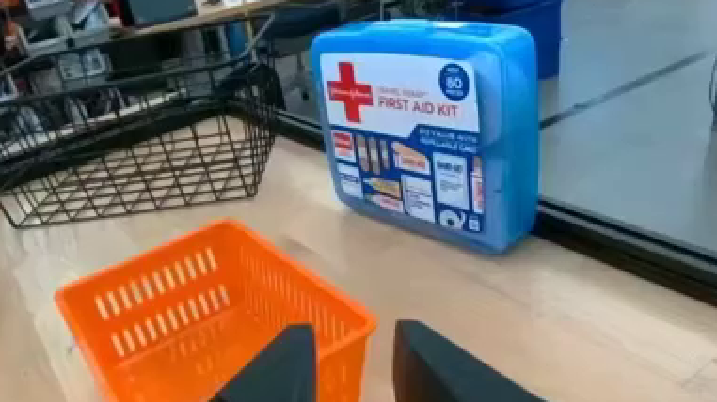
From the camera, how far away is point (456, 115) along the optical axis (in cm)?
35.8

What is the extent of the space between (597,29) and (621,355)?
4.246 meters

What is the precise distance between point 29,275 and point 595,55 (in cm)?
364.5

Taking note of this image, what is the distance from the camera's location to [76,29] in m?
2.097

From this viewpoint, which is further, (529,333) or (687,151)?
(687,151)

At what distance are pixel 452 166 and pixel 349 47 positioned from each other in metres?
0.103

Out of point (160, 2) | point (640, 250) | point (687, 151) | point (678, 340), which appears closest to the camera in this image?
point (678, 340)

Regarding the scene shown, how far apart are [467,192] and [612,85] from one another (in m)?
3.047

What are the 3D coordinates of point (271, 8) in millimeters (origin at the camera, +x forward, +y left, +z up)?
(2401, 345, 748)

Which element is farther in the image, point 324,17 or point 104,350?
point 324,17

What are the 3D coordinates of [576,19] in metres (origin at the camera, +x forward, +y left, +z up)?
(4.429, -1.471, 1.231)

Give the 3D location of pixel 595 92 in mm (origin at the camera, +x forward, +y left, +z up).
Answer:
(3101, -1125, 512)

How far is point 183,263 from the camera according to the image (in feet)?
1.146

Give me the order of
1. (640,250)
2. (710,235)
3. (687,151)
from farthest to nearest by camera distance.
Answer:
(687,151) → (710,235) → (640,250)

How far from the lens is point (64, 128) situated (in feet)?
2.450

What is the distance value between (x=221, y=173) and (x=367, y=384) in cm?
33.7

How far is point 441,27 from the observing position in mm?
370

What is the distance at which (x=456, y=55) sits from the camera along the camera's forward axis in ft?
1.132

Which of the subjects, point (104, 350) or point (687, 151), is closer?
point (104, 350)

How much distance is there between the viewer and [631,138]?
2564 millimetres

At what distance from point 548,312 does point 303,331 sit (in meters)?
0.264

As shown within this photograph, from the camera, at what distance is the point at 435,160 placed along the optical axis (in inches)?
15.15

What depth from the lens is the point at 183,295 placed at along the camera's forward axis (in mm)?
350
